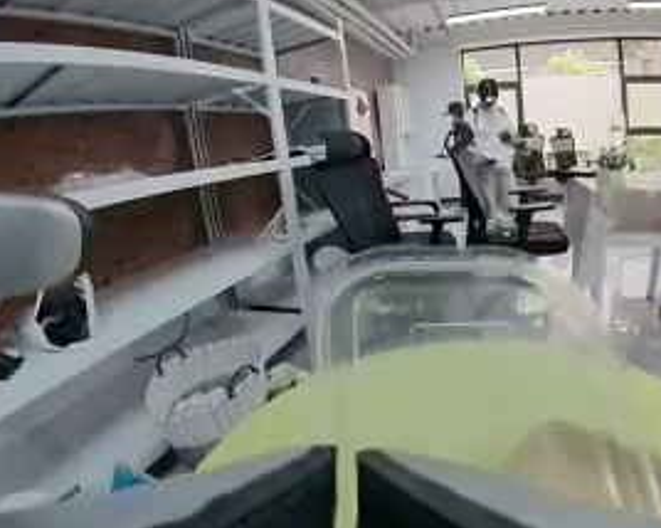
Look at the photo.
[request] Say whether the brick wall seen at (90, 11) is located less than 0.6 m from the camera that shot this. Answer yes or no.
[reply] no
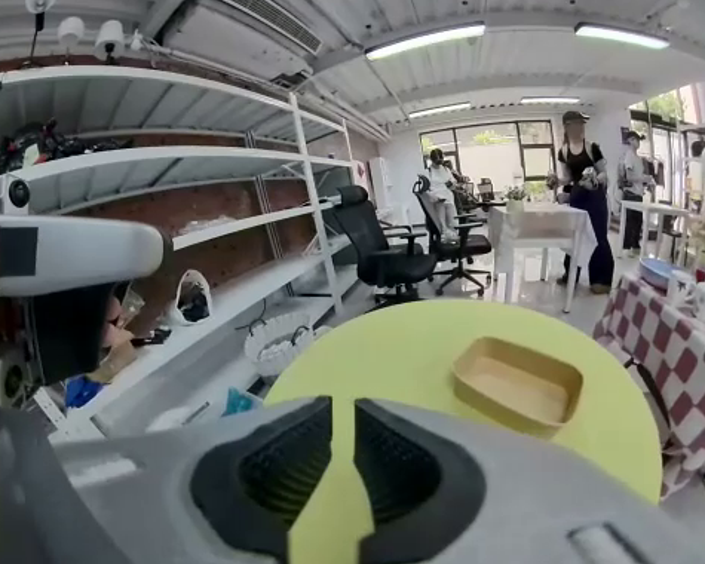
[request] Say whether the tray seen at (520, 385) is located less than 0.1 m from the camera that shot this. Answer yes or no.
[reply] no
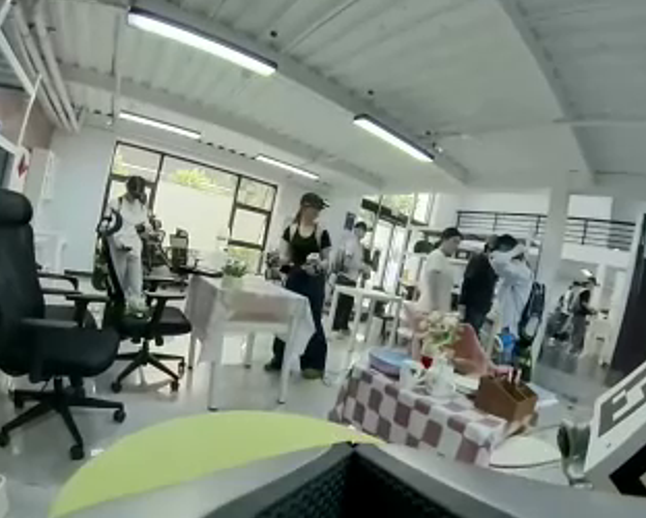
[request] Say whether the table seen at (183, 458) is located less than 0.6 m from the camera that shot this. Answer yes or no.
[reply] yes
